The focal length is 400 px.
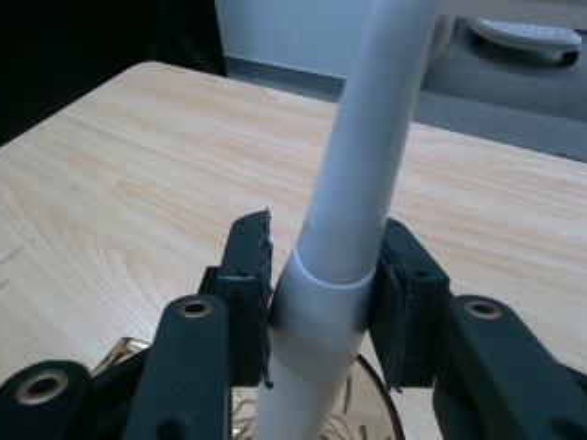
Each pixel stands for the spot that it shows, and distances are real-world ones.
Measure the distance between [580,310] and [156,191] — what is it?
300 millimetres

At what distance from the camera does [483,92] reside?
1452 millimetres

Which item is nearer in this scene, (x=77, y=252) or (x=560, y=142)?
(x=77, y=252)

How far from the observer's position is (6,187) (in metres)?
0.344

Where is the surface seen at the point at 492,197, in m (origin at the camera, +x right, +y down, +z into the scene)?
(0.144, -0.017, 0.293)

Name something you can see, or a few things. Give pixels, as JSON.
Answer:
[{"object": "grey tube", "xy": [356, 184]}]

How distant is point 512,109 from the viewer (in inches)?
53.91

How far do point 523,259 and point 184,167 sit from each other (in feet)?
0.869

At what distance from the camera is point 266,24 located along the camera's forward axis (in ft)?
4.874

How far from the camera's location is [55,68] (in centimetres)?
130.0

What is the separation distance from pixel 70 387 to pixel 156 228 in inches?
9.89

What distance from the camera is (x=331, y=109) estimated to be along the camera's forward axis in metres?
0.387

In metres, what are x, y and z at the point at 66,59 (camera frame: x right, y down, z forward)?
(-0.771, -0.546, 1.322)

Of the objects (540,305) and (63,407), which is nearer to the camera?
(63,407)

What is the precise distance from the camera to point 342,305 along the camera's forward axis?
86 mm

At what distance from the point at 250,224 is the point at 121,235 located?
0.229 meters

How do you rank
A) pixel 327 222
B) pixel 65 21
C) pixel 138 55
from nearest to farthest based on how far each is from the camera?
pixel 327 222 < pixel 65 21 < pixel 138 55

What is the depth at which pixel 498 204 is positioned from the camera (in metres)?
0.287
